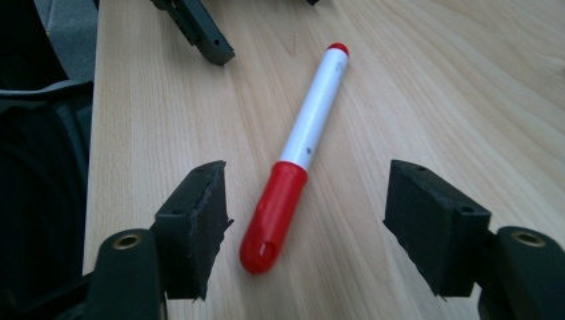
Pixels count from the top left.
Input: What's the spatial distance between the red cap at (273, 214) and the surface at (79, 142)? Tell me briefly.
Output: It's about 197 millimetres.
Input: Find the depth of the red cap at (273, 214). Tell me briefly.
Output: About 118 millimetres.
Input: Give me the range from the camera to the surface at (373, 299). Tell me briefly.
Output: Somewhere near 115 millimetres.
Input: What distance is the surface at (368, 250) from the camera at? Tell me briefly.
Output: It's roughly 125 millimetres from the lens.
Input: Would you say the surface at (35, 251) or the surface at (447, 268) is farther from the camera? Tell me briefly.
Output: It's the surface at (35, 251).
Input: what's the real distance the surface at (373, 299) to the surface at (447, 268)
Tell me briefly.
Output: 54 millimetres or so.
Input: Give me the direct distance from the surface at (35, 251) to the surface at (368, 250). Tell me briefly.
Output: That's roughly 168 millimetres.
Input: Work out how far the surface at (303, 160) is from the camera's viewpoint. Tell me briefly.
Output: I'd say 132 millimetres.
